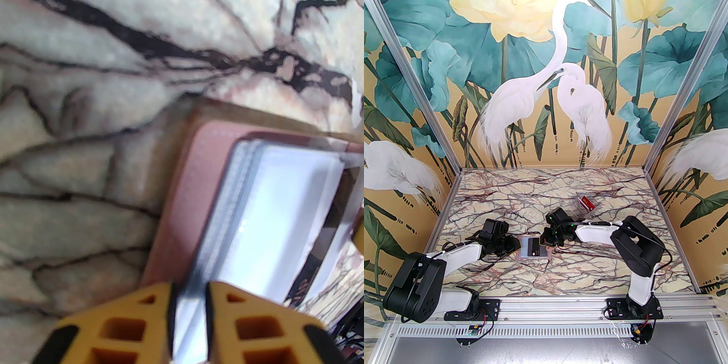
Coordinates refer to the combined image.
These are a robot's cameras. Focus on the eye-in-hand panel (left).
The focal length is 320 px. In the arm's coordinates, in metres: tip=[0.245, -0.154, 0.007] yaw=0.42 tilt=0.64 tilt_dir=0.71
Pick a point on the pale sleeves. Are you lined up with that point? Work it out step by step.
Pale sleeves: pixel (277, 210)
Spot straight below the gripper: (175, 282)
Offset right in the picture: about 0.037 m
Offset up in the picture: about 0.016 m
Picture right, in the arm's axes = (cos(yaw), sin(yaw)) = (cos(0.42), sin(0.42)) = (0.913, 0.408)
Picture up, in the arm's axes = (-sin(yaw), cos(yaw)) = (-0.408, 0.913)
Move = offset right * picture right + offset up * picture up = 0.037 * (0.913, 0.408) + 0.016 * (-0.408, 0.913) = (0.027, 0.030) m
Goal = tip + move = (0.245, -0.154) + (0.027, 0.030) = (0.272, -0.124) m
Length of the move = sqrt(0.027^2 + 0.030^2) = 0.040 m
Lined up (within 0.02 m)? 0.040 >= 0.02, so no
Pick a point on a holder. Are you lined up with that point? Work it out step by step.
Holder: pixel (195, 187)
Spot straight below the gripper: (175, 282)
Offset right in the picture: about 0.004 m
Offset up in the picture: about 0.033 m
Picture right, in the arm's axes = (cos(yaw), sin(yaw)) = (cos(0.42), sin(0.42)) = (0.913, 0.408)
Picture up, in the arm's axes = (-sin(yaw), cos(yaw)) = (-0.408, 0.913)
Move = offset right * picture right + offset up * picture up = 0.004 * (0.913, 0.408) + 0.033 * (-0.408, 0.913) = (-0.010, 0.032) m
Goal = tip + move = (0.245, -0.154) + (-0.010, 0.032) = (0.235, -0.122) m
Length of the move = sqrt((-0.010)^2 + 0.032^2) = 0.034 m
Lined up (within 0.02 m)? 0.034 >= 0.02, so no
